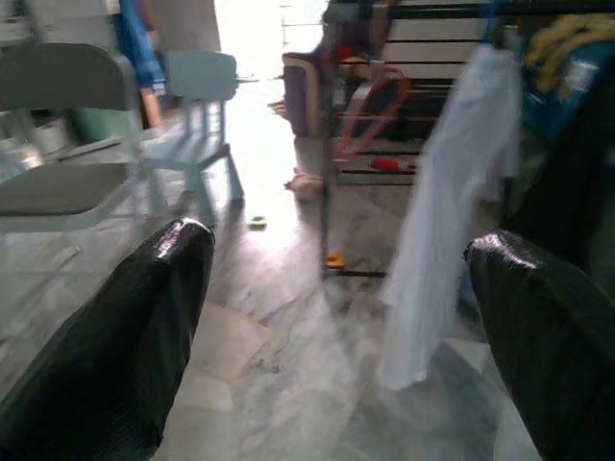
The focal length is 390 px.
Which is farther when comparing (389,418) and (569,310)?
(389,418)

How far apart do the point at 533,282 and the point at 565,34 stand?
4.272ft

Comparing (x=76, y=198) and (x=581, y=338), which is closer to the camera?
(x=581, y=338)

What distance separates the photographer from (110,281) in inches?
3.00

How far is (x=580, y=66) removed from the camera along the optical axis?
3.075 feet

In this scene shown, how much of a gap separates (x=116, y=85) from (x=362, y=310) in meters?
0.908

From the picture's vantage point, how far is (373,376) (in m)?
0.945

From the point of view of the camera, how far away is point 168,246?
82 mm

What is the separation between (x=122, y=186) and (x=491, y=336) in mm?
1078

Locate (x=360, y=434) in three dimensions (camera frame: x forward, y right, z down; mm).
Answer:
(837, 113, 450)

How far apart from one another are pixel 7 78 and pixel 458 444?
4.635ft

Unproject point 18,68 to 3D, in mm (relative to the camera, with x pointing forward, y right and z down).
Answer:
(1016, -760, -414)

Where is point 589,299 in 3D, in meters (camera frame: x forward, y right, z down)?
(0.066, 0.048, 0.012)

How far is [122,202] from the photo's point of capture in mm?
1012

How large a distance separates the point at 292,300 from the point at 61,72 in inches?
34.72

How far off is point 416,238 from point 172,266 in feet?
2.036

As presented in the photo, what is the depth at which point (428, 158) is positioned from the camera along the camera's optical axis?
63.6 centimetres

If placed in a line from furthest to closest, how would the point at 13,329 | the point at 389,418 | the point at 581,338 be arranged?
the point at 13,329 > the point at 389,418 > the point at 581,338

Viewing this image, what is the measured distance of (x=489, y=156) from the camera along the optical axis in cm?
71.6

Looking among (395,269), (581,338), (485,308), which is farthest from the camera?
(395,269)

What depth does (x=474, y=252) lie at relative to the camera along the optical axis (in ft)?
0.324

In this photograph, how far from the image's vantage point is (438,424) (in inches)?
33.58
